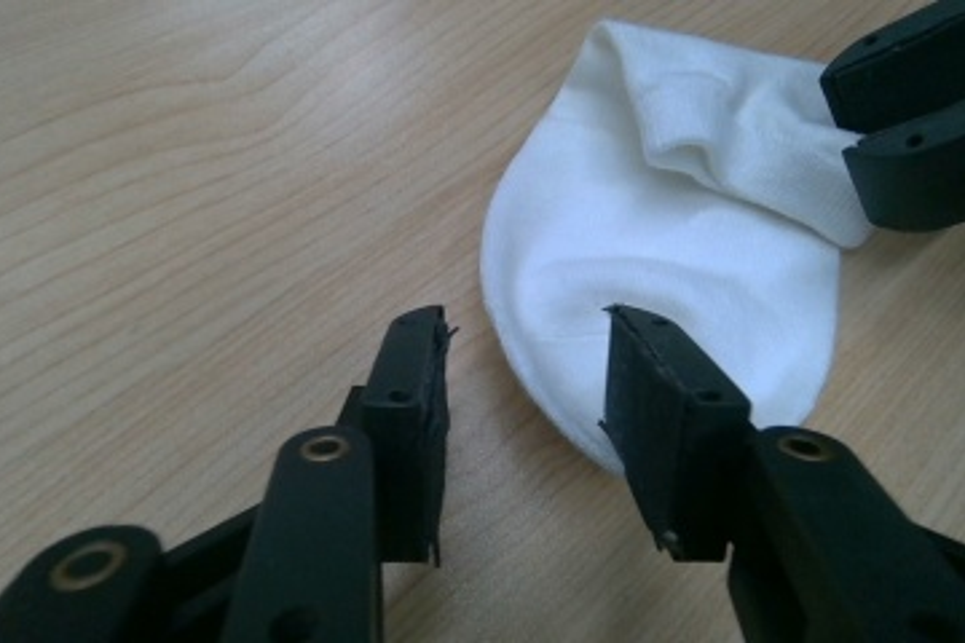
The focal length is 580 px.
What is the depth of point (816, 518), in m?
0.056
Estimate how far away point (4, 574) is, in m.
0.099
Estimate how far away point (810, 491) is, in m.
0.060
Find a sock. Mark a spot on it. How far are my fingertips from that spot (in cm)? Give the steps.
Where the fingertips would meet: at (516, 360), depth ≈ 11.4 cm
Sock: at (676, 207), depth ≈ 12.7 cm
Ahead = object depth − fingertip depth = 12.7 − 11.4 = 1.3 cm
Right of the fingertips ≈ 3.6 cm
Down from the fingertips ≈ -3.3 cm
Distance = √(ahead² + right² + down²) = √(1.3² + 3.6² + (-3.3)²) = 5.1 cm
